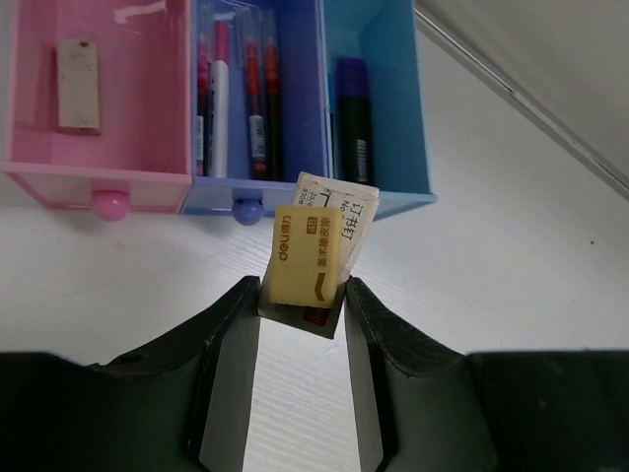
point (438,54) distance from lens: 37.3 cm
viewer distance to point (588,176): 44.3 cm
estimated depth of point (126,29): 25.1 cm
viewer distance to point (223,34): 26.8 cm
nearer to lens (point (442,281) / point (280,263)): point (280,263)
distance camera to point (406,292): 31.3 cm
